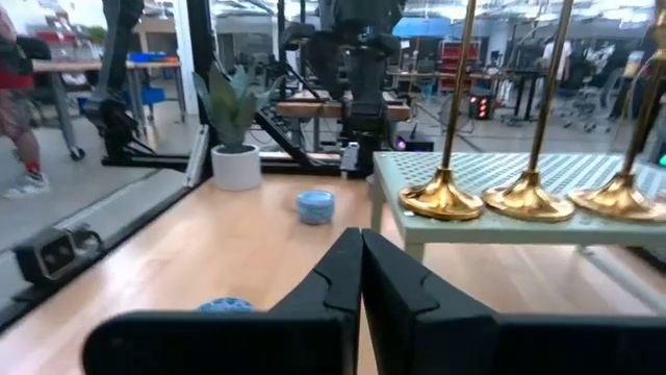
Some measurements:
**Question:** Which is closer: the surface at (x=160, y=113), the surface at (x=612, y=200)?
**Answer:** surface at (x=612, y=200)

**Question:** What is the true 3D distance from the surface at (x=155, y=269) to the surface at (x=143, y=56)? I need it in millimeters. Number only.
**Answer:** 4946

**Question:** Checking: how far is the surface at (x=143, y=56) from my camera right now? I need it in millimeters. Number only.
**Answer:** 4421

